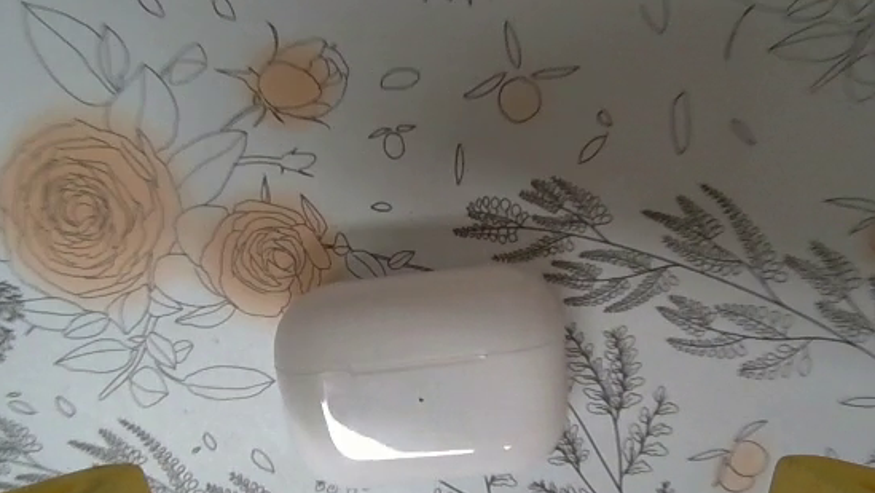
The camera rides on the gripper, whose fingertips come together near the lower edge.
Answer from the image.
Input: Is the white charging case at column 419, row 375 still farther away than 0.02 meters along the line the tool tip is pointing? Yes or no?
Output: yes
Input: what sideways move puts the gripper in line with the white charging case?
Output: left by 0.008 meters
